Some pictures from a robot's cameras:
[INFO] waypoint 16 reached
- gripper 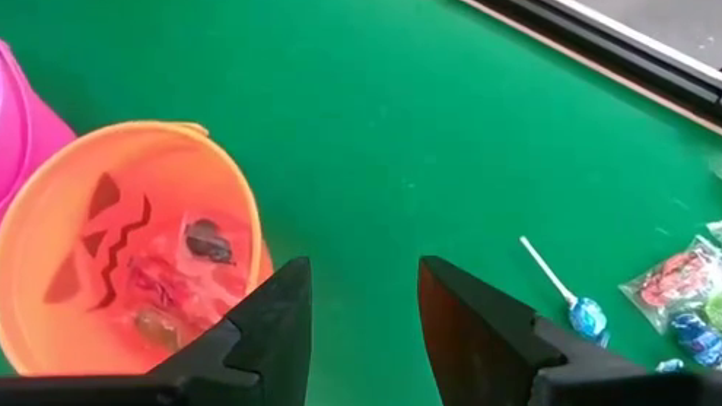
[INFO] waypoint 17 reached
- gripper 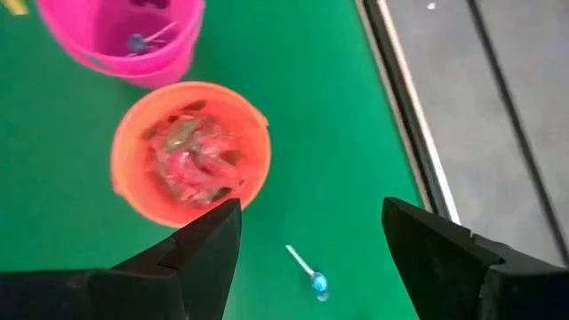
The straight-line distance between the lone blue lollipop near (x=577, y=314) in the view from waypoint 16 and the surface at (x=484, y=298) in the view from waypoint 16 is 0.276m.
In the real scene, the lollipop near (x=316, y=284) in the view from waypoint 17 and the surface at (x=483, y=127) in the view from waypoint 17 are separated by 1.633m, point to point.
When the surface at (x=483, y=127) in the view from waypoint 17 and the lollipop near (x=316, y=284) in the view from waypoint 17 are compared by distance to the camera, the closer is the lollipop near (x=316, y=284) in the view from waypoint 17.
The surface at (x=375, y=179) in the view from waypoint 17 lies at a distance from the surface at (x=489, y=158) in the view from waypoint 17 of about 1.491m.
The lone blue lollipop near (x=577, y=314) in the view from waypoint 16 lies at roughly 0.325m from the camera.
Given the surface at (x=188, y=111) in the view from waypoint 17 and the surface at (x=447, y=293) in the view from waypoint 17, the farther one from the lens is the surface at (x=188, y=111) in the view from waypoint 17.
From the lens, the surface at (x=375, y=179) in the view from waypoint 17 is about 0.449m away.
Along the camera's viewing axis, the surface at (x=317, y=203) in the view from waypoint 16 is 0.361m out.
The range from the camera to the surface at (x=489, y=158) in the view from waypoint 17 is 1.577m.
